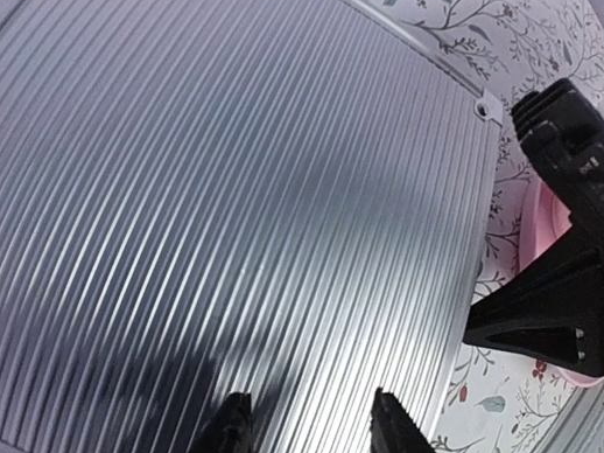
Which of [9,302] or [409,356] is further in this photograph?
[409,356]

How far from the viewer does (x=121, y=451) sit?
0.090 metres

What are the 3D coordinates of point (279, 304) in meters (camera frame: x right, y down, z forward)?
(-0.007, 0.023, 0.114)

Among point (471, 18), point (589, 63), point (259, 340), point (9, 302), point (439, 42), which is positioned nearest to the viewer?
point (9, 302)

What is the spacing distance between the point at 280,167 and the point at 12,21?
100 mm

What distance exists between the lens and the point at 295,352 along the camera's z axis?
0.114 meters

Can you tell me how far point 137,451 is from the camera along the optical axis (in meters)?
0.091

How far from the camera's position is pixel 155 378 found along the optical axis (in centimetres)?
9.7

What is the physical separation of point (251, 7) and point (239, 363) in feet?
0.379

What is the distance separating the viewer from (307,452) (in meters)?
0.110

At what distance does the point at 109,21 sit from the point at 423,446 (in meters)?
0.141

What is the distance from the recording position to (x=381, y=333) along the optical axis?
0.126m

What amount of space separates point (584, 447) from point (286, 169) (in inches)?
15.05

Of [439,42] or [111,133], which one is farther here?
[439,42]

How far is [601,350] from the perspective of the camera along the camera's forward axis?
128mm

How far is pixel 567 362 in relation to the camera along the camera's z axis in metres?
0.149

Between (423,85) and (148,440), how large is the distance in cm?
15.9

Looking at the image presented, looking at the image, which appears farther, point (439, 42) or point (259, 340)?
point (439, 42)

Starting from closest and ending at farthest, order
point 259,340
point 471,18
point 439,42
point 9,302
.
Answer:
point 9,302
point 259,340
point 439,42
point 471,18

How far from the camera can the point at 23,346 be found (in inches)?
3.29

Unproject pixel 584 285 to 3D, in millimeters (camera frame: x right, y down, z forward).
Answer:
(112, 25, 129)

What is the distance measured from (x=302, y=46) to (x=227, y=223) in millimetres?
68

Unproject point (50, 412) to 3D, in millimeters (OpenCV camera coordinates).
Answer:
(-67, 50, 84)
